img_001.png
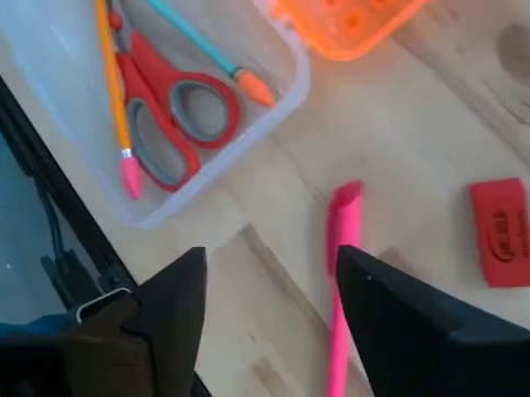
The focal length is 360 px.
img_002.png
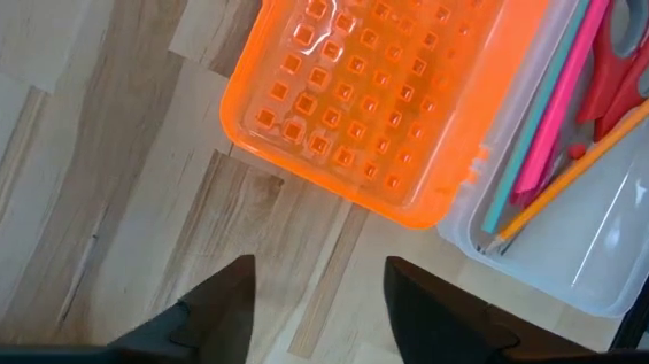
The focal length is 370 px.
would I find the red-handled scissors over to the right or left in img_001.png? left
